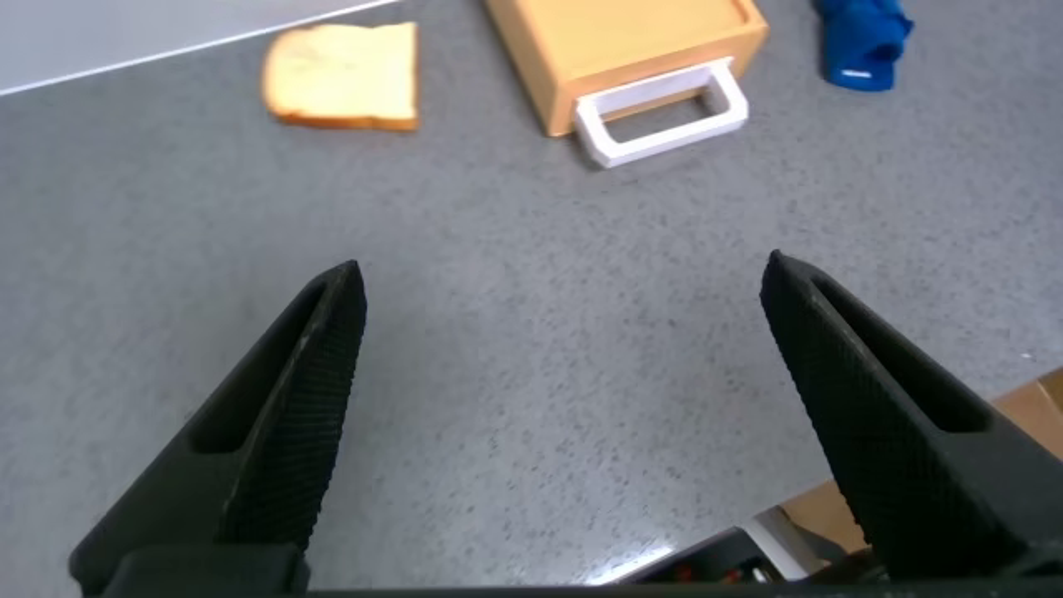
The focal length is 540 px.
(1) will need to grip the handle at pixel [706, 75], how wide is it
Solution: 6.5 cm
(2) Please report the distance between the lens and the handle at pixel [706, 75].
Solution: 47.3 cm
